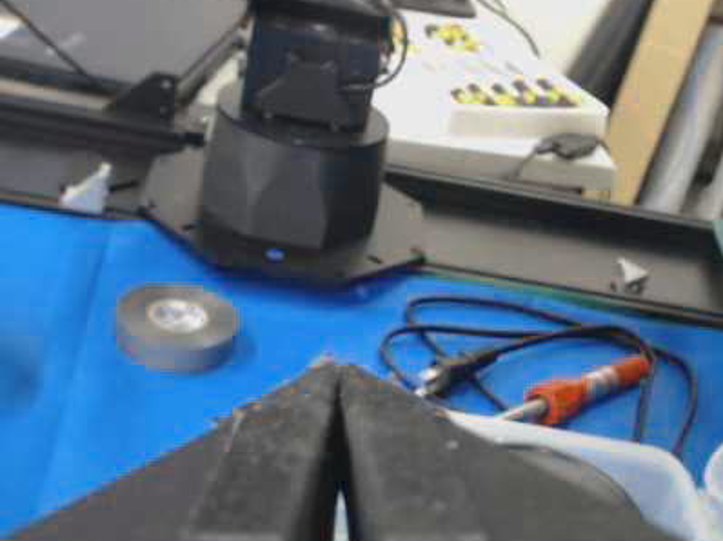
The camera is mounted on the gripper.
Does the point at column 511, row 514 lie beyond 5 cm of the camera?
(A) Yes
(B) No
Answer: (A) Yes
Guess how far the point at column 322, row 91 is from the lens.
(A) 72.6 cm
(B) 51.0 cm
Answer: (A) 72.6 cm
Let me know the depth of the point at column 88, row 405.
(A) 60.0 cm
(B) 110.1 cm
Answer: (A) 60.0 cm
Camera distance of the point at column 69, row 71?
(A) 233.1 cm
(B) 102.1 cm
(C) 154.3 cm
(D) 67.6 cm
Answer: (B) 102.1 cm
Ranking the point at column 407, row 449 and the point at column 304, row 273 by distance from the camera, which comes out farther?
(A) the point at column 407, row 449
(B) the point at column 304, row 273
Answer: (B) the point at column 304, row 273
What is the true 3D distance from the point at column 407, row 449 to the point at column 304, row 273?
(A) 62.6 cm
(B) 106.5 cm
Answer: (A) 62.6 cm
